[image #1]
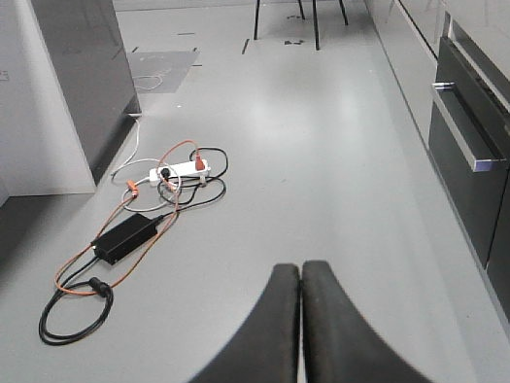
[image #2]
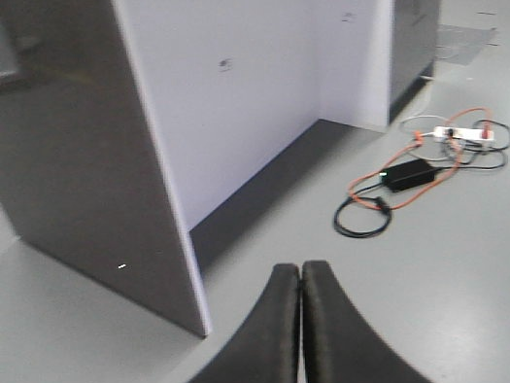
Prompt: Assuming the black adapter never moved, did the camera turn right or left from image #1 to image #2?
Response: left

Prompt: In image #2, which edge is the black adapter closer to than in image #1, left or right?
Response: right

